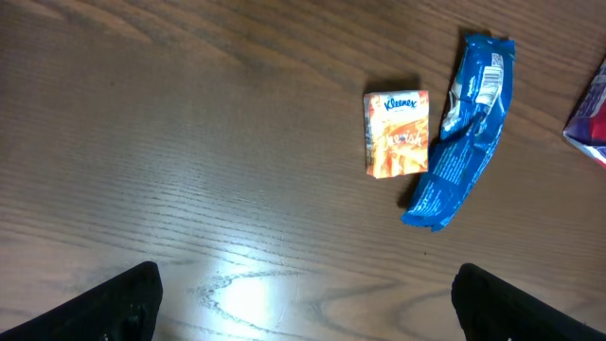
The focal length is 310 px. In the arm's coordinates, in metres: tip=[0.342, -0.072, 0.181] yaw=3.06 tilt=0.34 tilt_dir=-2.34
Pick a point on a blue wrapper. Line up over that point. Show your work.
Blue wrapper: pixel (483, 85)
Spot straight below the gripper: (258, 167)
Error right in the picture ≈ 0.198 m
Error up in the picture ≈ 0.074 m
Picture right, in the arm's axes = (cos(yaw), sin(yaw)) = (cos(3.06), sin(3.06)) = (-0.997, 0.082)
Picture up, in the arm's axes = (-sin(yaw), cos(yaw)) = (-0.082, -0.997)
Move = error right × picture right + error up × picture up = 0.198 × (-0.997, 0.082) + 0.074 × (-0.082, -0.997) = (-0.203, -0.058) m
Target = tip + move = (0.342, -0.072) + (-0.203, -0.058) = (0.139, -0.130) m
Length of the move = √((-0.203)² + (-0.058)²) = 0.211 m
Lined up before the move (within 0.02 m)? 0.211 ≥ 0.02, so no
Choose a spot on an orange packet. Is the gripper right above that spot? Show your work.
Orange packet: pixel (396, 110)
Spot straight below the gripper: (258, 167)
Error right in the picture ≈ 0.115 m
Error up in the picture ≈ 0.052 m
Picture right, in the arm's axes = (cos(yaw), sin(yaw)) = (cos(3.06), sin(3.06)) = (-0.997, 0.082)
Picture up, in the arm's axes = (-sin(yaw), cos(yaw)) = (-0.082, -0.997)
Move = error right × picture right + error up × picture up = 0.115 × (-0.997, 0.082) + 0.052 × (-0.082, -0.997) = (-0.119, -0.042) m
Target = tip + move = (0.342, -0.072) + (-0.119, -0.042) = (0.223, -0.114) m
Length of the move = √((-0.119)² + (-0.042)²) = 0.126 m
Lined up (within 0.02 m)? 0.126 ≥ 0.02, so no
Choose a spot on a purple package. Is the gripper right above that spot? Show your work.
Purple package: pixel (585, 128)
Spot straight below the gripper: (258, 167)
Error right in the picture ≈ 0.339 m
Error up in the picture ≈ 0.036 m
Picture right, in the arm's axes = (cos(yaw), sin(yaw)) = (cos(3.06), sin(3.06)) = (-0.997, 0.082)
Picture up, in the arm's axes = (-sin(yaw), cos(yaw)) = (-0.082, -0.997)
Move = error right × picture right + error up × picture up = 0.339 × (-0.997, 0.082) + 0.036 × (-0.082, -0.997) = (-0.341, -0.008) m
Target = tip + move = (0.342, -0.072) + (-0.341, -0.008) = (0.001, -0.080) m
Length of the move = √((-0.341)² + (-0.008)²) = 0.341 m
Lined up (within 0.02 m)? 0.341 ≥ 0.02, so no
